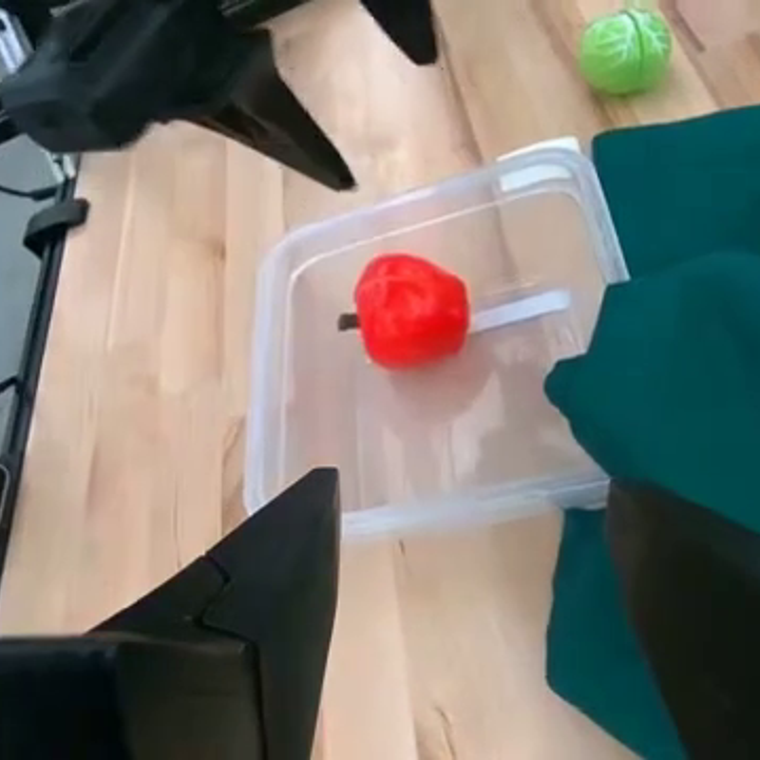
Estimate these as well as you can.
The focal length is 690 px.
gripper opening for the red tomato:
57 millimetres
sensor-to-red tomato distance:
328 millimetres
